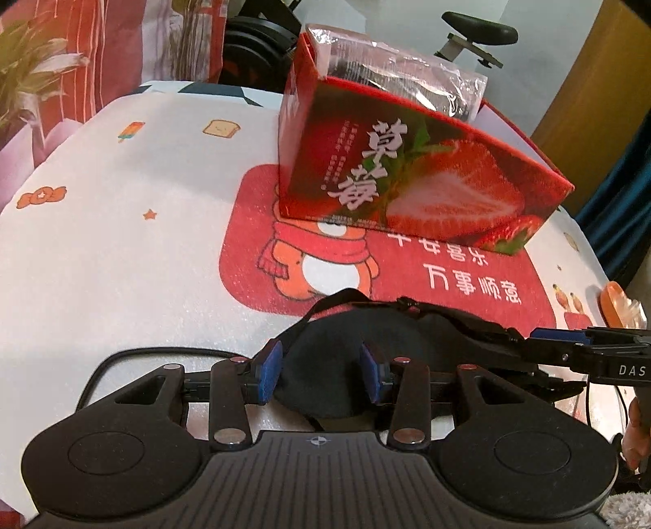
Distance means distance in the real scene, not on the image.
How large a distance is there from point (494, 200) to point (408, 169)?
107 millimetres

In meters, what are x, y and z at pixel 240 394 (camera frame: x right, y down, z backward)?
(-0.022, 0.034, -0.080)

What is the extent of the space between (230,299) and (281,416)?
0.086 m

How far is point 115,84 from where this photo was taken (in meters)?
0.314

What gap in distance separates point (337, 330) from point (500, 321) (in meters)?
0.203

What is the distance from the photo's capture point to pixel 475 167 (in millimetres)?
228

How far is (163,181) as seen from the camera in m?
0.252

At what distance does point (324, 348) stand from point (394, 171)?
6.11 inches

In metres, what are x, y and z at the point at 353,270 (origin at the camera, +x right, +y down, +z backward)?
(0.029, -0.003, -0.250)

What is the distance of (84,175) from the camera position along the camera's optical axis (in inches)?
9.03

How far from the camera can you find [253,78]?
2.593ft

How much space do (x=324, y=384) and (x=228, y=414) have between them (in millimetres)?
82

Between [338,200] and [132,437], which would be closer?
[132,437]

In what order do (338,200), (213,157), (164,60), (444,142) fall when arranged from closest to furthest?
(444,142), (338,200), (213,157), (164,60)

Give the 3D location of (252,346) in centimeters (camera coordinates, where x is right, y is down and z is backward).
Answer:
(-4.2, 4.6, -18.8)

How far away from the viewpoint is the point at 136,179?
24.5cm

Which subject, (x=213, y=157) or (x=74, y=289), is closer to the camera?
(x=74, y=289)

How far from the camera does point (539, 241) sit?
1.308 ft

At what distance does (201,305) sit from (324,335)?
9.2cm

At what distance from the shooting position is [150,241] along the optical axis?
0.211 meters

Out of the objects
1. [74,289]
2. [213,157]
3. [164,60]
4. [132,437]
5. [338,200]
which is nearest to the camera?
[132,437]

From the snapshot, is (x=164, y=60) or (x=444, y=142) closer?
(x=444, y=142)

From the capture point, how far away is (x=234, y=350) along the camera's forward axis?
0.183 m
